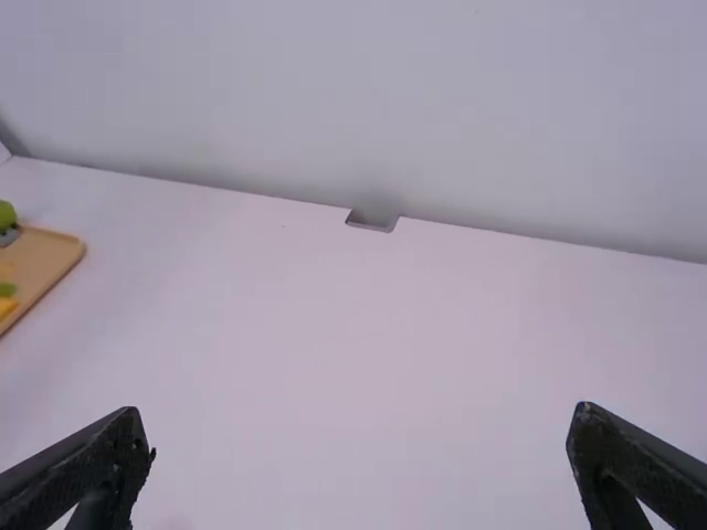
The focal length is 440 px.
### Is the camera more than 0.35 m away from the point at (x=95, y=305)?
Yes.

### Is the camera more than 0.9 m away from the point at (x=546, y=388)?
No.

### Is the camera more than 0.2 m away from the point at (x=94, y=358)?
Yes.

